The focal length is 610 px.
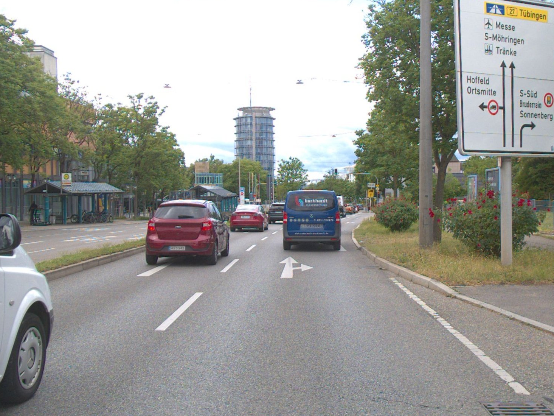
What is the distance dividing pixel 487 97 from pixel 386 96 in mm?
7327

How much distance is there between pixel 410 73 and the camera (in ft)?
55.5

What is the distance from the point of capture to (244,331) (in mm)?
7286

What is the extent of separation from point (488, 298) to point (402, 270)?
3639mm

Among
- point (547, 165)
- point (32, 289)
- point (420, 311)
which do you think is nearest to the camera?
point (32, 289)

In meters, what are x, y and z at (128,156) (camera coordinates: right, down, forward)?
(-18.27, -6.10, 76.30)

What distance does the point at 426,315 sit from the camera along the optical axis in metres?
8.20

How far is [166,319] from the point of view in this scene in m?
7.98

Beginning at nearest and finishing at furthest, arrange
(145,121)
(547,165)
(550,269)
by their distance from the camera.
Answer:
(550,269), (547,165), (145,121)

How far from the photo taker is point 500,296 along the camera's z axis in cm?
908

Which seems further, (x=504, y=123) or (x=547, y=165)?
(x=547, y=165)

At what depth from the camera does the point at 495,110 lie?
11.6 metres

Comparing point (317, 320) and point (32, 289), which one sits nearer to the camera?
point (32, 289)

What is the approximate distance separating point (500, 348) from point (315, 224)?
41.3 ft

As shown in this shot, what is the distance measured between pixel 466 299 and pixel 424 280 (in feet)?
6.13

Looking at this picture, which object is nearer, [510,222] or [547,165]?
[510,222]

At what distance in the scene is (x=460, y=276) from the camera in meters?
10.7

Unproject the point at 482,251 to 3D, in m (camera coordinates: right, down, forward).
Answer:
(4.91, 0.99, 14.36)

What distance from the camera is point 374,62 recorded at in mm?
18333

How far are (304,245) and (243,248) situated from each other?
7.13 ft

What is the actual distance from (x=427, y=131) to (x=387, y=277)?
18.0ft

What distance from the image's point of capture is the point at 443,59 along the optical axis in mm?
16629

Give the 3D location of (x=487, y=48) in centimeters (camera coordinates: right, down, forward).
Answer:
(407, -294, 1159)
